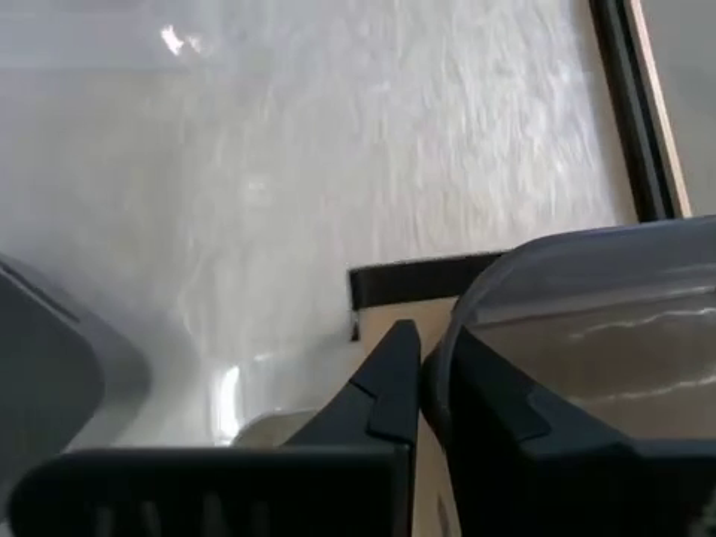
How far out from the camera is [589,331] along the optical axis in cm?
13.0

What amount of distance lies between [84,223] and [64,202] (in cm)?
1.8

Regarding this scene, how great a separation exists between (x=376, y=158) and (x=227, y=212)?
10.3 centimetres

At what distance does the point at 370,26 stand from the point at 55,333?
0.285 meters

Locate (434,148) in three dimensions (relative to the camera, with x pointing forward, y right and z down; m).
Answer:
(0.331, 0.053, -0.082)

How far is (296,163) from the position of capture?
0.324 meters

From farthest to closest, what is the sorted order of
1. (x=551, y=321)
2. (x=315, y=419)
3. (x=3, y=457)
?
(x=3, y=457) → (x=551, y=321) → (x=315, y=419)

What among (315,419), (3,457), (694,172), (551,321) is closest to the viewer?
(315,419)

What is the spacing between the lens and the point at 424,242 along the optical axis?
318mm

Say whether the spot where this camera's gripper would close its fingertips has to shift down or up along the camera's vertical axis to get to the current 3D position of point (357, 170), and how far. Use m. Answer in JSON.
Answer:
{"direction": "up", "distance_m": 0.084}

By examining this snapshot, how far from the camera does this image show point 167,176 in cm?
31.9

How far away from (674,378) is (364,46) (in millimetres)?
294

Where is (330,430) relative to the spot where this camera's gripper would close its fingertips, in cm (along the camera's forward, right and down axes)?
(-4.6, -2.2, 0.2)

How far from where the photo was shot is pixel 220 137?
0.325 m

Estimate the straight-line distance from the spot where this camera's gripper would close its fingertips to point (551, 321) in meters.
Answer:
0.039

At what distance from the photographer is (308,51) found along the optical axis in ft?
1.116

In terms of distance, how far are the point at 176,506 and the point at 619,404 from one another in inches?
5.15

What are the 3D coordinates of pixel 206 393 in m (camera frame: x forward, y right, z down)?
(0.295, -0.089, 0.074)

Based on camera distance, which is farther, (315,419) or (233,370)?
(233,370)

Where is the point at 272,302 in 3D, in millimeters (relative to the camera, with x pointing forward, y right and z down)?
(307, -52, 21)

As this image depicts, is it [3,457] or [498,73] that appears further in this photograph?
[498,73]

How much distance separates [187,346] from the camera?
29.9 centimetres

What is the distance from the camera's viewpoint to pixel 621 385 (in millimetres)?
132

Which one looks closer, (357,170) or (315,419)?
(315,419)

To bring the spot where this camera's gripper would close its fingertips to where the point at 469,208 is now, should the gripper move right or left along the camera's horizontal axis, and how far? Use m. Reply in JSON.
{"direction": "right", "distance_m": 0.057}

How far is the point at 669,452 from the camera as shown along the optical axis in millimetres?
36

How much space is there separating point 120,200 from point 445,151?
0.212 meters
